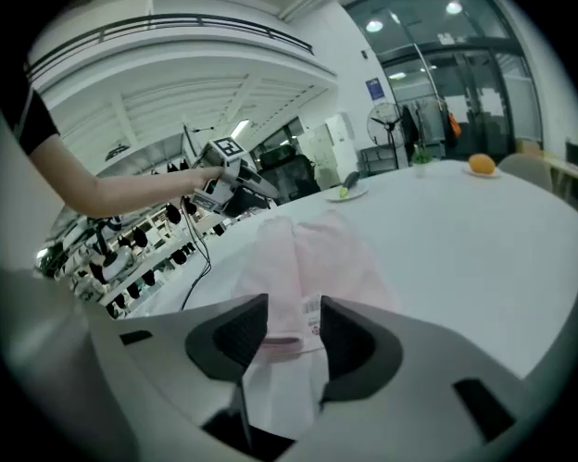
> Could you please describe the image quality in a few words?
Bright, slightly soft, with fisheye distortion
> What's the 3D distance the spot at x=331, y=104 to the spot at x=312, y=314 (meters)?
3.9m
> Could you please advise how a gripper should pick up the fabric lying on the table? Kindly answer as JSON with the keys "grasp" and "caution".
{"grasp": "Pinch a folded edge gently between the jaws and lift slowly", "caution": "Avoid dragging it or pressing the jaws hard into the table"}
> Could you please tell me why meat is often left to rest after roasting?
Resting lets the juices settle back through the meat, so less is lost when it is carved.
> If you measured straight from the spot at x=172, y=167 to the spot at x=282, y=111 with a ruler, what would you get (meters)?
3.6m
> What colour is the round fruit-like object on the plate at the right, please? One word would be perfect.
Orange
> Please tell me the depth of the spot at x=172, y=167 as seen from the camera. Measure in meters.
1.2m
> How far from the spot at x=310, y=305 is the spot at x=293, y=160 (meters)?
1.3m
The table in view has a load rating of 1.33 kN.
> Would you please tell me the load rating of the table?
The table's load rating is 1.33 kN.
